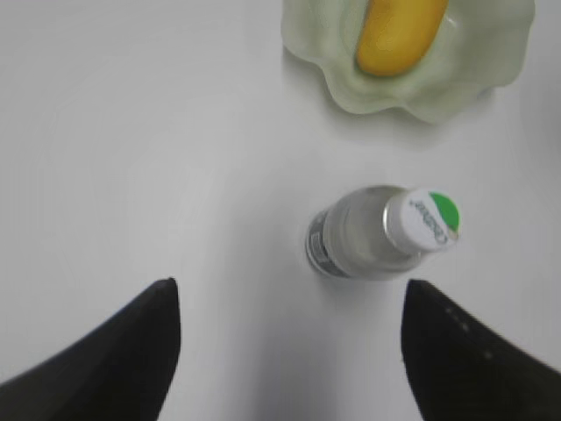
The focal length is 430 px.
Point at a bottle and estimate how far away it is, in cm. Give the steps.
Position in the image: (380, 230)
Edges: (382, 186), (382, 278)
Apparent size = 278 - 186 = 92 px
Real size ≈ 5.2 cm
Distance from the camera = focal length · real size / apparent size = 430 · 5.2 / 92 = 24.3 cm
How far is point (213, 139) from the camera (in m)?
0.364
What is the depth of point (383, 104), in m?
0.341
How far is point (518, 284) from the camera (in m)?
0.366
